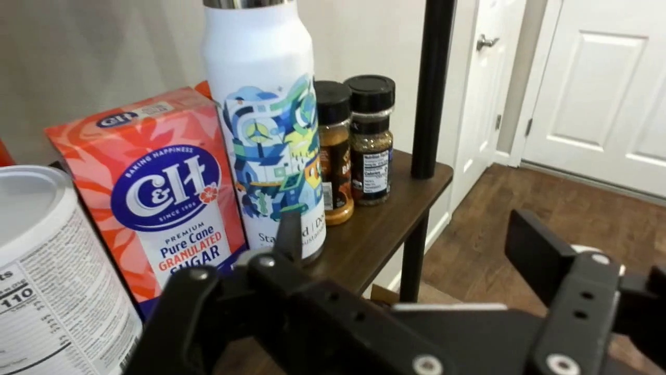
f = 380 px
Checking: how far is the spot at pixel (615, 290) from my camera right now?
=> Its depth is about 3.8 inches.
Give an estimate of the distance between the spot at pixel (382, 162) and the white canister near (57, 292).
=> Estimated: 11.7 inches.
How far away does the spot at pixel (106, 183) sit from the point where this was shot?
=> About 9.3 inches from the camera.
